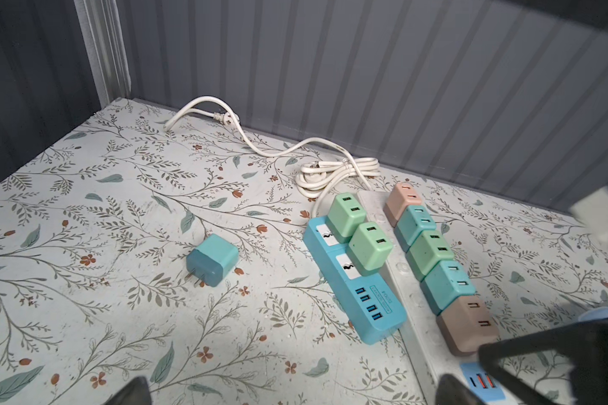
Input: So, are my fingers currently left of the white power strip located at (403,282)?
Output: yes
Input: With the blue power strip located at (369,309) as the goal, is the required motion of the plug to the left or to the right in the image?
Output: right
